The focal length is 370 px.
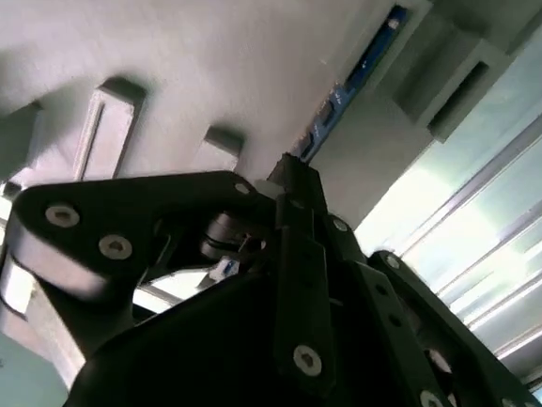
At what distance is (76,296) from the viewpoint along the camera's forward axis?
2.80 inches

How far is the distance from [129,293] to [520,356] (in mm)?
287

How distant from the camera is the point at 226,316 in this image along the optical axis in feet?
0.250

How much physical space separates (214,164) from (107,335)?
105 millimetres

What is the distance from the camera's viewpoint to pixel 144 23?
0.143m

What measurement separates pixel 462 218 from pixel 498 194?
0.021 metres

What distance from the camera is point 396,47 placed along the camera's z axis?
0.128 metres

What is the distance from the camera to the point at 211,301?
7.8 centimetres

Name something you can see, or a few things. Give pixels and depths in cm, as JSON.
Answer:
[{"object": "grey holder", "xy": [218, 154], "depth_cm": 16.2}]

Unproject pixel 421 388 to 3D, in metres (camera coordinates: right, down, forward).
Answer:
(0.028, 0.034, 0.069)

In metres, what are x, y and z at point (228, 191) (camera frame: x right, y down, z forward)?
(-0.013, -0.004, 0.111)

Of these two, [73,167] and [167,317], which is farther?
[73,167]

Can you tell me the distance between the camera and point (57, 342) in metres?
0.069

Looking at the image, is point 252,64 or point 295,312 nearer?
point 295,312

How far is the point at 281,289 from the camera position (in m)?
0.079

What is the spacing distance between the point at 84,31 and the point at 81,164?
56 millimetres

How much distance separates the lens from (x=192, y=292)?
23.5 cm
